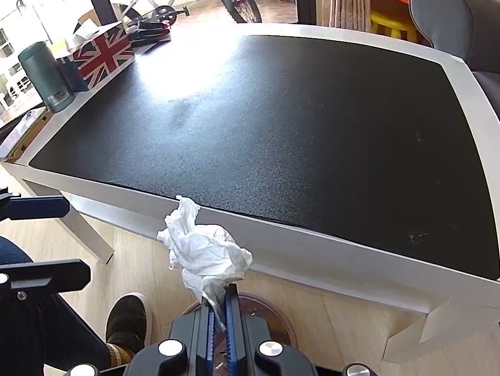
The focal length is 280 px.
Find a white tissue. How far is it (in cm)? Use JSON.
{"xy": [207, 254], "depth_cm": 12.8}
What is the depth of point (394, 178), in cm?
23.4
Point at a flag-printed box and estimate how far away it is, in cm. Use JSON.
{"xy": [97, 59], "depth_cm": 49.0}
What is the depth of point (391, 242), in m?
0.201
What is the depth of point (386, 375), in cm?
47.7
